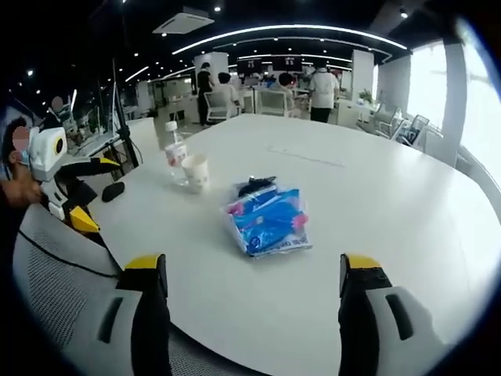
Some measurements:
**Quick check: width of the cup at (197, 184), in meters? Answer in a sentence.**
The width of the cup at (197, 184) is 0.053 meters.

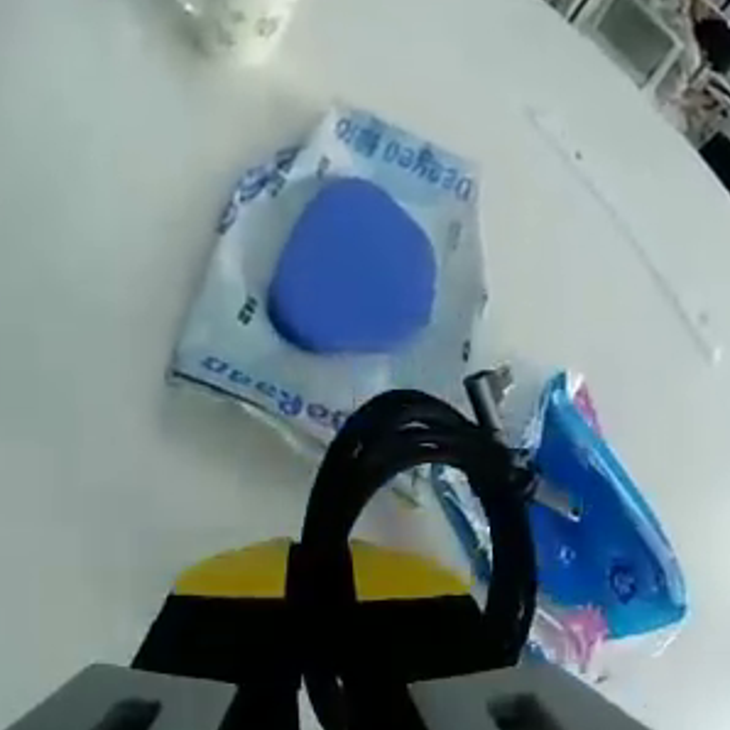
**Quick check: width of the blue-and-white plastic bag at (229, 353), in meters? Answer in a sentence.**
The width of the blue-and-white plastic bag at (229, 353) is 0.125 meters.

